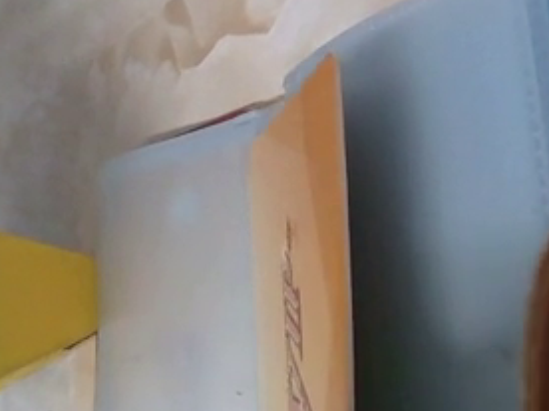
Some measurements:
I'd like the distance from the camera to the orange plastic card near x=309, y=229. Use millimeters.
110
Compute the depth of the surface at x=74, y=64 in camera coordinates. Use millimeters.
237
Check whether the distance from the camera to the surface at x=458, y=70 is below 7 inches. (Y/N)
Y
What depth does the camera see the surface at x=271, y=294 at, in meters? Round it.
0.13
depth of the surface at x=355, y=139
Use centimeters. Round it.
12
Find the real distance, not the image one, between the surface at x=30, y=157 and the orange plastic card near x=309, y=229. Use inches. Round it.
7
